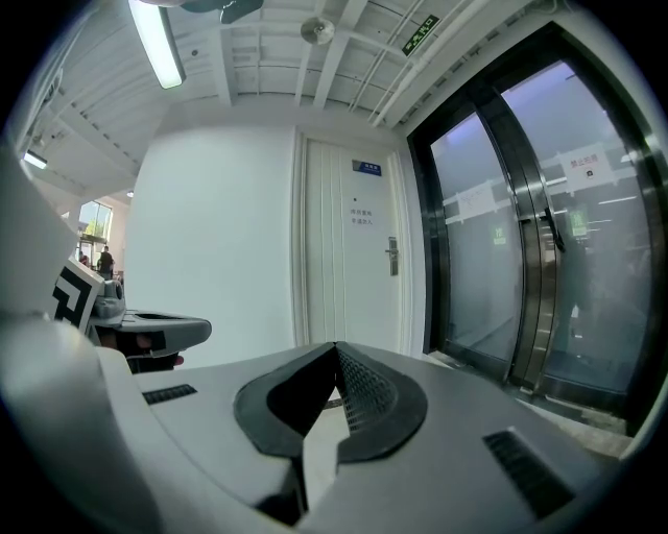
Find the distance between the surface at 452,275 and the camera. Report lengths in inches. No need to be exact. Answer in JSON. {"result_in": 48}
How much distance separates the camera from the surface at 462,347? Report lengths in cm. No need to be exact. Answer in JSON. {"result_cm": 106}
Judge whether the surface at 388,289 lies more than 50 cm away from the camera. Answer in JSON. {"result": true}
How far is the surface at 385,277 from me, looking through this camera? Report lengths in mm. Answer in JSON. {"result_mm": 1291}
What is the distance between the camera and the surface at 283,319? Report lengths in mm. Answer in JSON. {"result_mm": 1005}
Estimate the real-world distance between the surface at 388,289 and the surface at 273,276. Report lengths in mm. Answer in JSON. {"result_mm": 921}
